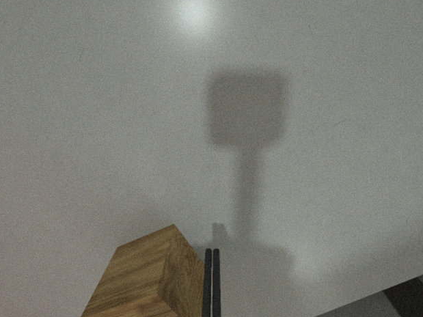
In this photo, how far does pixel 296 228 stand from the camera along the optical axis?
0.176 m

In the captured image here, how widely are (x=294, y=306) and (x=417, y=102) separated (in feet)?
0.685

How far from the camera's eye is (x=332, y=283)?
0.666ft

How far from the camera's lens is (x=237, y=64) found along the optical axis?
4.97 inches

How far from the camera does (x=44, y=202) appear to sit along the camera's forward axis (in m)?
0.170

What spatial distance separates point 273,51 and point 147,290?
0.157 meters

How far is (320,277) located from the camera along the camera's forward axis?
0.200 meters

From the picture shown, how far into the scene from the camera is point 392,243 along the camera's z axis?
0.181m

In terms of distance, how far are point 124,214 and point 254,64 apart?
145 millimetres

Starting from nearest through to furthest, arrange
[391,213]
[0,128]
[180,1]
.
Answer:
[180,1] < [0,128] < [391,213]

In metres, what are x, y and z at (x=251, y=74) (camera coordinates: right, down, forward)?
(0.024, -0.050, 0.128)

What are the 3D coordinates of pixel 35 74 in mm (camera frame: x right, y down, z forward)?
(-105, -50, 131)

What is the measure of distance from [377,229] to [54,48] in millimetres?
261

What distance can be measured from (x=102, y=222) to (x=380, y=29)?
8.93 inches

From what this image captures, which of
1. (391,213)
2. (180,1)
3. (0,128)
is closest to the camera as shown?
(180,1)

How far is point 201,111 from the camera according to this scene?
138 mm

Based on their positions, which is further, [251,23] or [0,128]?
[0,128]

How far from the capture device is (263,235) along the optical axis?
0.180 meters

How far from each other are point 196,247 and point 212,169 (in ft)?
0.254

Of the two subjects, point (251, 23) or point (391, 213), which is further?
point (391, 213)

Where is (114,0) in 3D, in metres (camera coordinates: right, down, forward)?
(-0.051, -0.083, 0.115)

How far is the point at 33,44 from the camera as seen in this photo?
12.4 centimetres

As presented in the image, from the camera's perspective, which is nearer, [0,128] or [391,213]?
[0,128]
